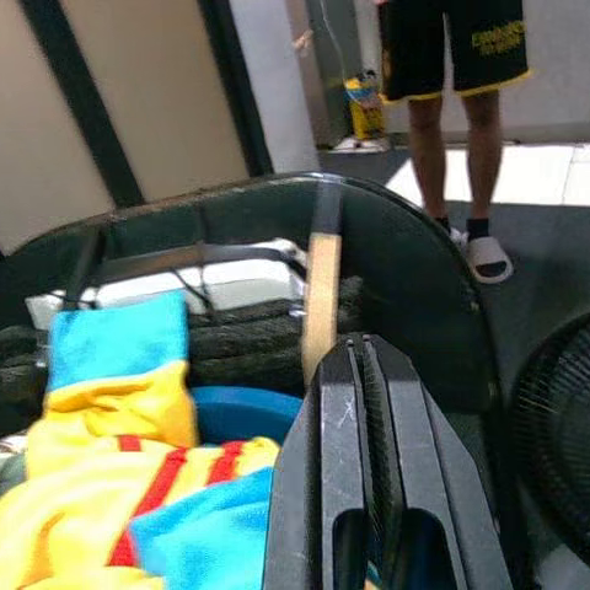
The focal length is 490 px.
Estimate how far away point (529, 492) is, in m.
0.466
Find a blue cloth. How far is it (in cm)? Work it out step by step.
Position in the image: (91, 341)
Endpoints: (51, 352), (185, 327)
Size in pixels = √((185 - 51)² + (352 - 327)²) = 136 px
Physical size ≈ 8.6 cm
Depth = focal length × physical size / size in pixels = 490 × 8.6 / 136 = 31.0 cm
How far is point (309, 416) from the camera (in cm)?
8.1
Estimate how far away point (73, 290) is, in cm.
33.9
